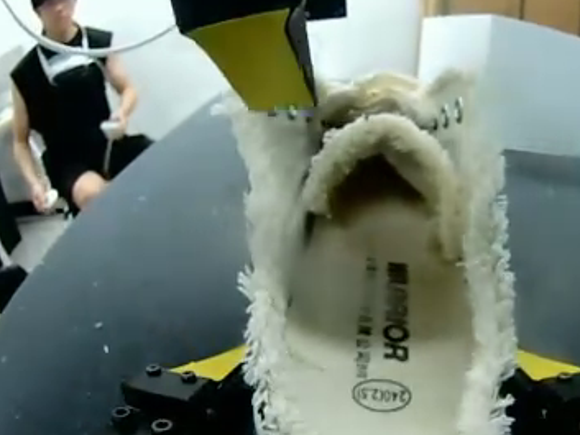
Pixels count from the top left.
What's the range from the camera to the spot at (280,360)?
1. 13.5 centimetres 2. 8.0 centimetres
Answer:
2
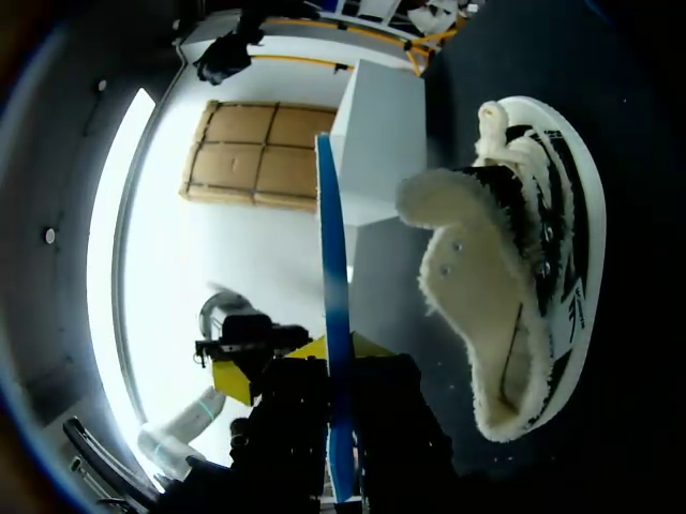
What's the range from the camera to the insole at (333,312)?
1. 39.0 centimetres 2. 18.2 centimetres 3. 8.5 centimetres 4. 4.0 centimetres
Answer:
3
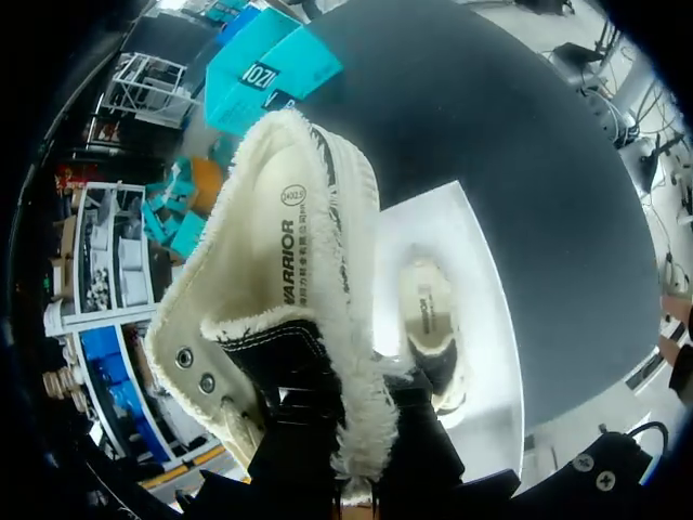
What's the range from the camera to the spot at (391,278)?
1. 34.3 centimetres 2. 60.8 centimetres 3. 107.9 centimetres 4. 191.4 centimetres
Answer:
1
